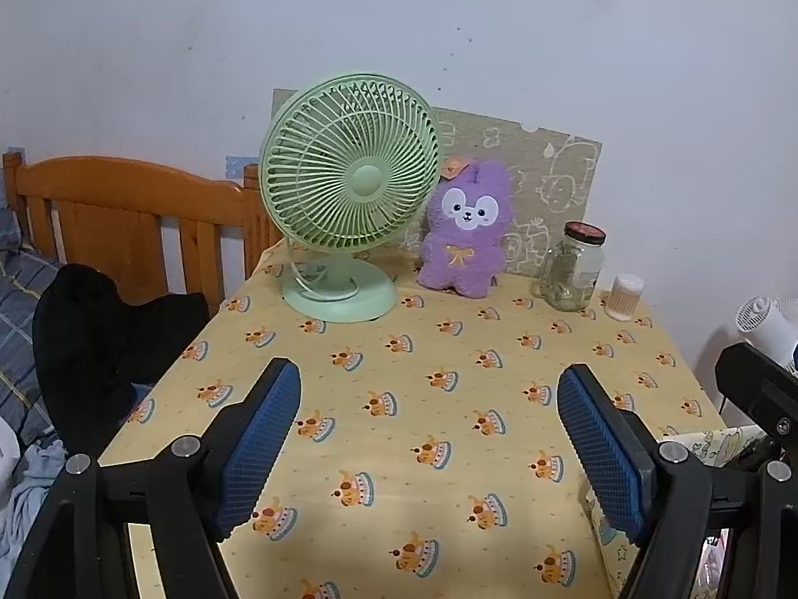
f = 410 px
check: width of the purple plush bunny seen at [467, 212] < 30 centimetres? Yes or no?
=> Yes
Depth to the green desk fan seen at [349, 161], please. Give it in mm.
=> 419
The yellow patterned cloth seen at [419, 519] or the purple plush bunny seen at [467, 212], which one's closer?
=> yellow patterned cloth
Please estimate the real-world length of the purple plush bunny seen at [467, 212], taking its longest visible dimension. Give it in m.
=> 0.216
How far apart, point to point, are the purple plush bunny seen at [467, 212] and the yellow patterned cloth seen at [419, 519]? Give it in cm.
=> 46.0
